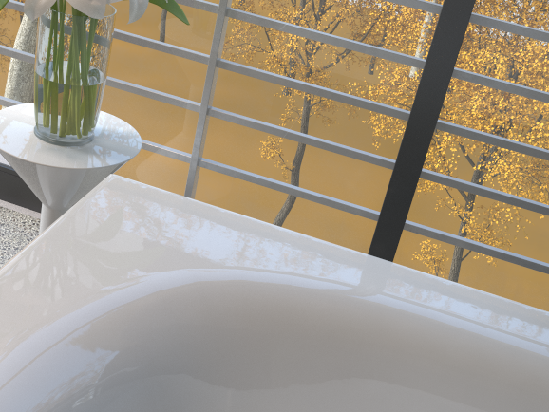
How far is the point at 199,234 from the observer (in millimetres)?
1359

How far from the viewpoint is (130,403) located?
112cm

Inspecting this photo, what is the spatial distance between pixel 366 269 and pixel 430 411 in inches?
9.6

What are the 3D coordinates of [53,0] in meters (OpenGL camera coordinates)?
(-0.35, 0.33, -1.32)

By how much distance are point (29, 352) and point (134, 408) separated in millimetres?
178

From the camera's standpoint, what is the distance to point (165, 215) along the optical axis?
1.39 meters

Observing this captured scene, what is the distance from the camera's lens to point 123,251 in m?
1.26

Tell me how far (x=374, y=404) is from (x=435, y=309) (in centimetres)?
17

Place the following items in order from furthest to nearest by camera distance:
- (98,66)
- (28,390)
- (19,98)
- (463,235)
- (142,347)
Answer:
(463,235) → (19,98) → (98,66) → (142,347) → (28,390)

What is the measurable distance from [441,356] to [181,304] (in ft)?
1.27

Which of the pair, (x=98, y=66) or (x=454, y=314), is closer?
(x=454, y=314)

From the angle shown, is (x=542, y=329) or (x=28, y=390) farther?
(x=542, y=329)

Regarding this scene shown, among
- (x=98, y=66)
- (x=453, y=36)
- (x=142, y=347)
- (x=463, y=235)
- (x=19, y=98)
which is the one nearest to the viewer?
(x=142, y=347)

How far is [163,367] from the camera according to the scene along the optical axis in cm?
116

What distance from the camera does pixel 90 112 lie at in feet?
5.19

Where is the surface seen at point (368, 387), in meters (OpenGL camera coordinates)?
(0.14, -0.27, -1.27)

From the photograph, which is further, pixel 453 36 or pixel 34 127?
pixel 453 36

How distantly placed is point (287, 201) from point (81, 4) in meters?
60.6

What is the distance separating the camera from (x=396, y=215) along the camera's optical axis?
2.00 m

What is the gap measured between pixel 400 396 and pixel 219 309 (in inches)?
11.7

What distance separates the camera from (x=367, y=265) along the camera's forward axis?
1.38m

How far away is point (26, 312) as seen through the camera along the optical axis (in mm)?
1084

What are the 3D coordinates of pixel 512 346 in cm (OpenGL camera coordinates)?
(35, -21, -127)
